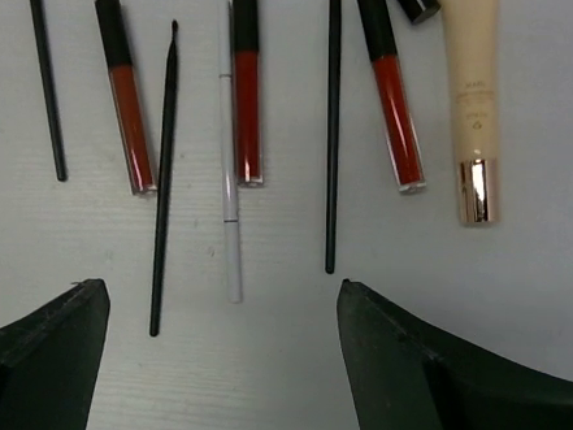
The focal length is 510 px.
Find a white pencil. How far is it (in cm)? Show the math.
Pixel: (226, 72)
Endpoints: (221, 4), (234, 301)
Size in pixels = √((234 - 221)² + (301 - 4)²) = 297 px
Actual size ≈ 15.1 cm
Distance from the camera = focal length · actual size / size in pixels = 510 · 15.1 / 297 = 25.9 cm
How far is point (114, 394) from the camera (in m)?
0.26
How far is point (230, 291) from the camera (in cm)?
25.3
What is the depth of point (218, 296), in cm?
25.5
